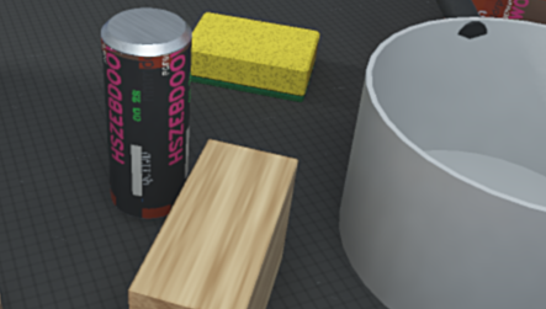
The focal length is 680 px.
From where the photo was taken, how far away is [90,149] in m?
0.507

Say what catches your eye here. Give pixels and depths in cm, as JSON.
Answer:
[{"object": "sponge", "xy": [253, 57], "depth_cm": 57.1}, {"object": "can", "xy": [147, 108], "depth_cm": 39.4}, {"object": "pot", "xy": [534, 149], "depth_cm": 52.7}]

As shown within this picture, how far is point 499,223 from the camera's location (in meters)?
0.341

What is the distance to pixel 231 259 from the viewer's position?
12.76 inches

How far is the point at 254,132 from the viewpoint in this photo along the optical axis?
545mm

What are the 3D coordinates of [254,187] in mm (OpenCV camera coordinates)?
(-10, 18, 366)

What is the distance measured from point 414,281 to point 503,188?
0.517ft

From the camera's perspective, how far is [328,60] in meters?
0.644

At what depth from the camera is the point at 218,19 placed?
0.618m

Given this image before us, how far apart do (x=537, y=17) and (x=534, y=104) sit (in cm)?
14.7

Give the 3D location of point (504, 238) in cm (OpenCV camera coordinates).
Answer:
(11.2, 4.1, 34.4)

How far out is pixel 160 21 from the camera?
0.396m

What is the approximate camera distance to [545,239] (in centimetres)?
33.7

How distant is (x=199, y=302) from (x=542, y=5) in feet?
1.489
